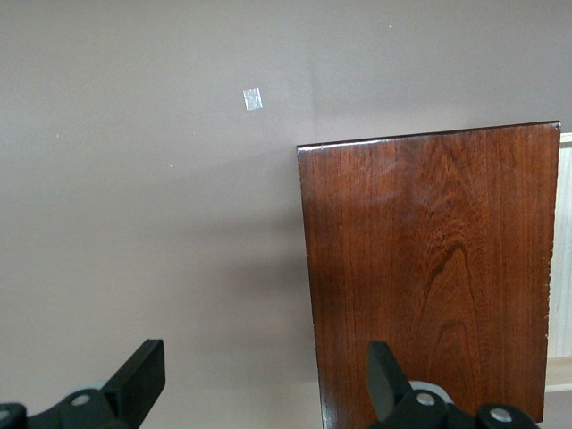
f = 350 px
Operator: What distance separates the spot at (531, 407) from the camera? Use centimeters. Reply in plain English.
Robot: Relative to the camera, the spot at (531, 407) sits at a depth of 39.6 cm.
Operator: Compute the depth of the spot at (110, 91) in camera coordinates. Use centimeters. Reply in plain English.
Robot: Along the camera's viewing axis, the spot at (110, 91) is 53.0 cm out.
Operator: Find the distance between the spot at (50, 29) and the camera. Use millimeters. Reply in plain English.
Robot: Looking through the camera, the spot at (50, 29) is about 513 mm away.
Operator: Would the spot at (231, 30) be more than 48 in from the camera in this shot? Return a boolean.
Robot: false
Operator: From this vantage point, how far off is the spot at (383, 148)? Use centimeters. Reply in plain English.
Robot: The spot at (383, 148) has a depth from the camera of 33.7 cm.
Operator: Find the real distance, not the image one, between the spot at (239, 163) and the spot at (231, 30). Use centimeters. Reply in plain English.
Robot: Between the spot at (239, 163) and the spot at (231, 30), the distance is 19.5 cm.
